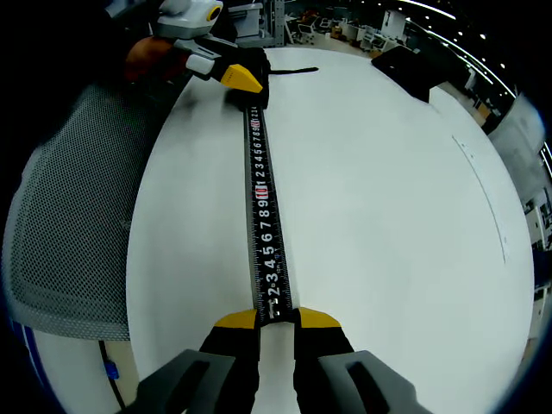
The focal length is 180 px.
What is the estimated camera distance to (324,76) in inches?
9.87

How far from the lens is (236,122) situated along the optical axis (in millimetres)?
201

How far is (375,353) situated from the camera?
4.15 inches

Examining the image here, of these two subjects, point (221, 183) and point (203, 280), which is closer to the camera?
point (203, 280)

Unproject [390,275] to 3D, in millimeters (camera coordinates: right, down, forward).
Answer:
(97, 49, 131)

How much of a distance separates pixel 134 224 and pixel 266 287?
153 mm

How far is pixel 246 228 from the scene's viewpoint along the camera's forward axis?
0.148 meters

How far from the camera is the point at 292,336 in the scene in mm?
115

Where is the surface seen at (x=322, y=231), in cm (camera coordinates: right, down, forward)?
(3.7, 1.1, 14.7)

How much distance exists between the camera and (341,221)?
0.150m

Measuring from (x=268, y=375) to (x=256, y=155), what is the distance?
0.195 meters

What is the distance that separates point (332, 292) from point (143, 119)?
353mm

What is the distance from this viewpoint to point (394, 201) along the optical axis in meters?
0.156

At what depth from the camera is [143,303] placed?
0.121 m

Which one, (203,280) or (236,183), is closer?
(203,280)

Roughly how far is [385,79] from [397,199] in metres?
0.337

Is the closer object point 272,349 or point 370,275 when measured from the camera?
point 272,349

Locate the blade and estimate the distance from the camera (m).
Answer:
(265, 216), 0.139 m
